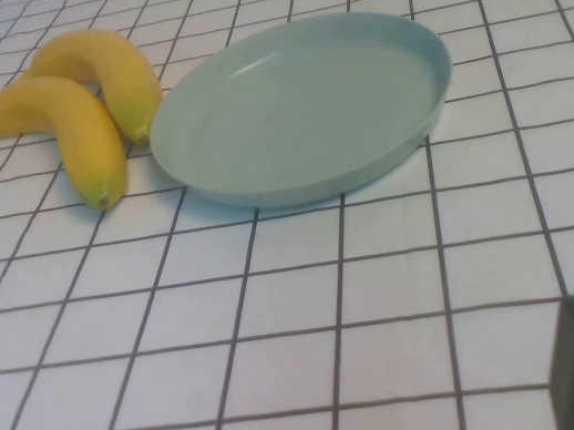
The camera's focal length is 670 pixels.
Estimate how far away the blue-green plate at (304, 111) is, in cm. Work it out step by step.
Physical size ≈ 18.9 cm
Edges: (157, 160), (450, 62)
Apparent size = √((450 - 157)² + (160 - 62)²) = 309 px
Depth = focal length · physical size / apparent size = 670 · 18.9 / 309 = 41.0 cm
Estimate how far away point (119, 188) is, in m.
0.397
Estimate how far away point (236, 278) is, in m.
0.343
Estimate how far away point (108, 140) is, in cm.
40.8
